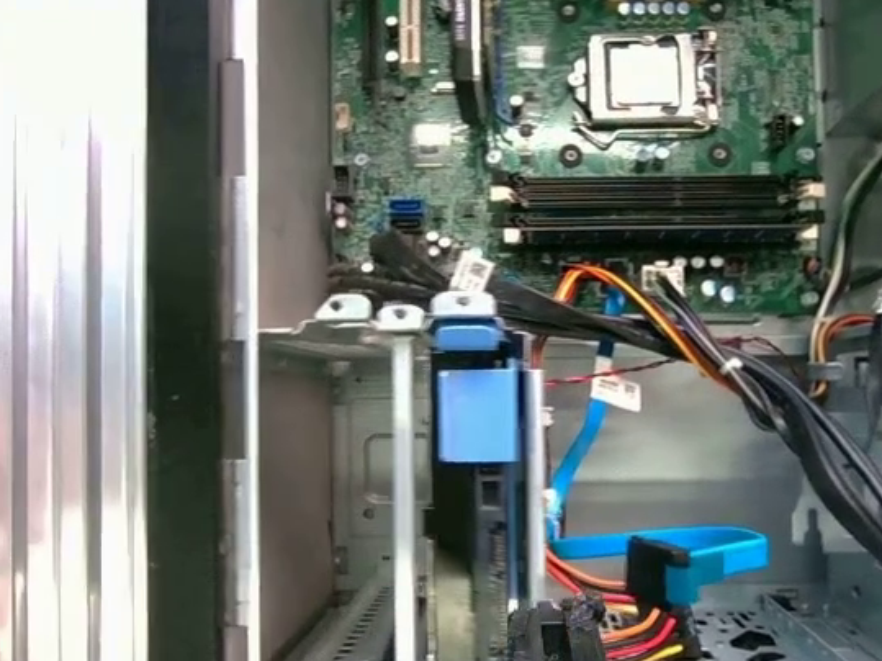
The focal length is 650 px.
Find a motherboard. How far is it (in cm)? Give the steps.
Position in the image: (540, 130)
Edge pixels: (333, 150), (819, 150)
Apparent size = 819 - 333 = 486 px
Real size ≈ 24.2 cm
Distance = focal length · real size / apparent size = 650 · 24.2 / 486 = 32.4 cm
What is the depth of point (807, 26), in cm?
32.5
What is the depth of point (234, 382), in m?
0.171
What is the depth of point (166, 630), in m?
0.165
